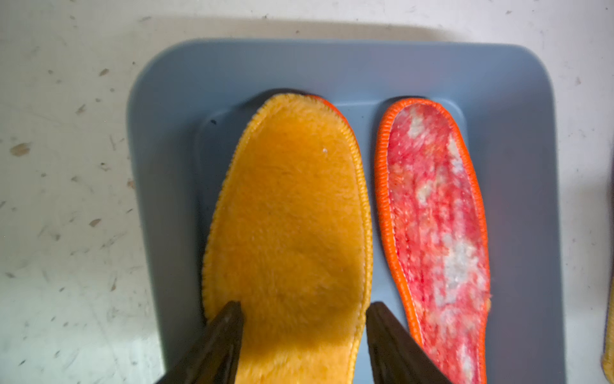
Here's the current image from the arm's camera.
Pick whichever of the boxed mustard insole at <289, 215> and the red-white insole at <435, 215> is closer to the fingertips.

the boxed mustard insole

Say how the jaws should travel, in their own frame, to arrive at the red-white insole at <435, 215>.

74 mm to the right, then 20 mm up, then 41 mm forward

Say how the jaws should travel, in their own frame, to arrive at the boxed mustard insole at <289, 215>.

8 mm to the left, then 31 mm up, then 25 mm forward

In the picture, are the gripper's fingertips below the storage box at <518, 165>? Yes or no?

yes

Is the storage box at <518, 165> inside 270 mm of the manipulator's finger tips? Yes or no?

yes

